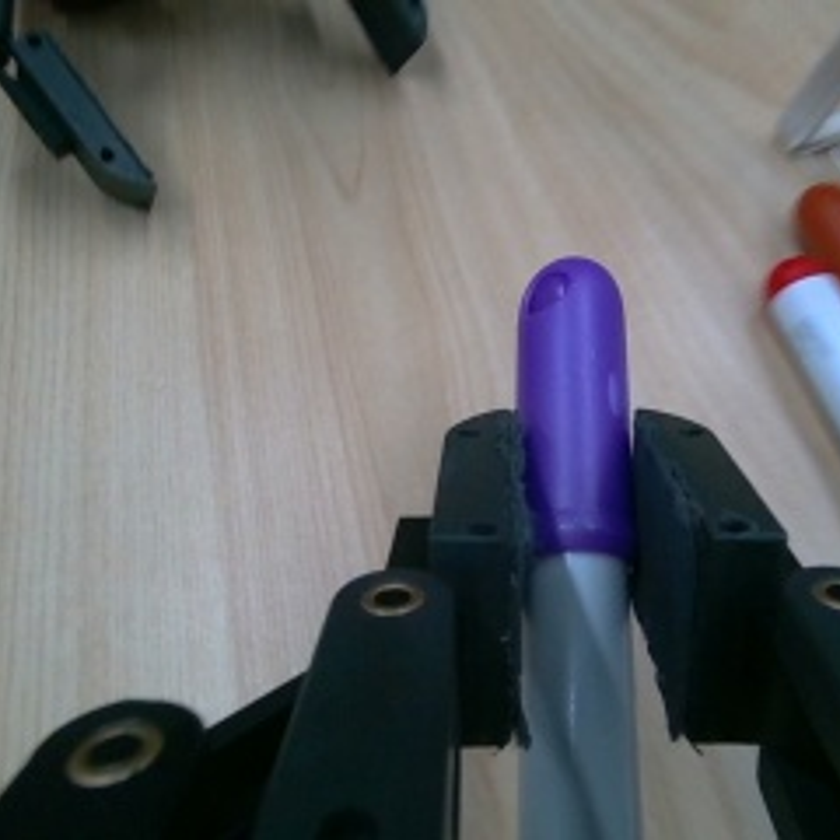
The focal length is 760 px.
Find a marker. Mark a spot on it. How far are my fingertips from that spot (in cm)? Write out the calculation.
Where the fingertips would meet: at (570, 464), depth ≈ 11.2 cm
Marker: at (579, 775), depth ≈ 7.8 cm
Forward = object depth − fingertip depth = 7.8 − 11.2 = -3.4 cm
Right of the fingertips ≈ -0.2 cm
Down from the fingertips ≈ 3.0 cm
Distance = √(forward² + right² + down²) = √((-3.4)² + (-0.2)² + 3.0²) = 4.5 cm
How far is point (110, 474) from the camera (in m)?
0.156
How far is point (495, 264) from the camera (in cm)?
18.9
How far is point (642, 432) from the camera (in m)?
0.095
